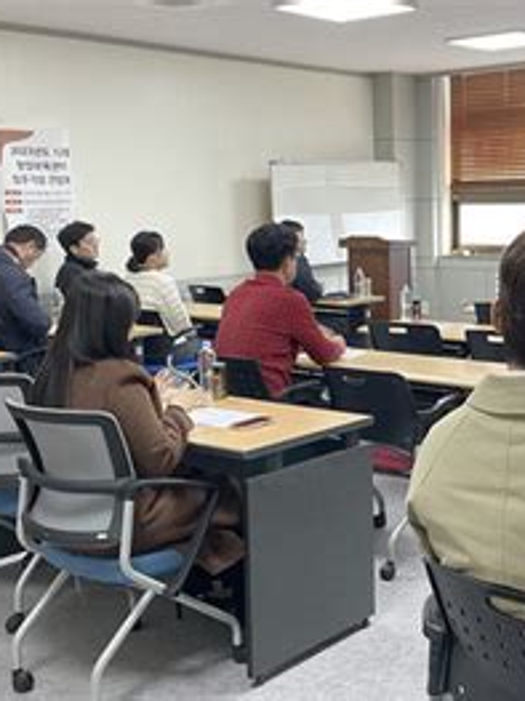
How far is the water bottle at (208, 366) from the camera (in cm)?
338.7
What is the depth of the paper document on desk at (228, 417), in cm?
305.7
